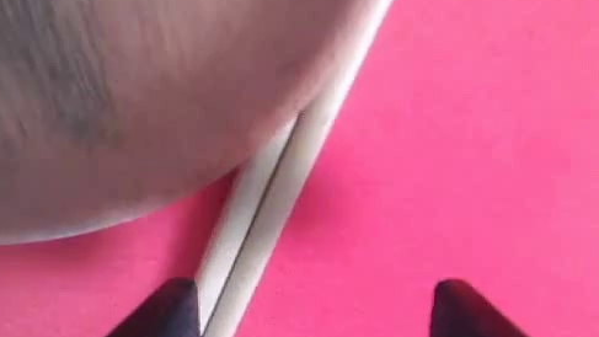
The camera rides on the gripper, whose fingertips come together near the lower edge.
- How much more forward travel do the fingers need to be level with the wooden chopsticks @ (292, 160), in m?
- 0.012 meters ahead.
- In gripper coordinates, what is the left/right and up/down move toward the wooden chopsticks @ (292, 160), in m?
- Move 0.005 meters to the left and 0.030 meters up.
